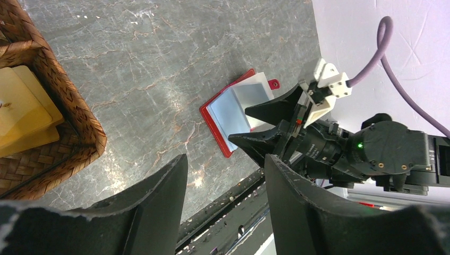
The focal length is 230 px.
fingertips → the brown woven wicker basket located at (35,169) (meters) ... 0.198
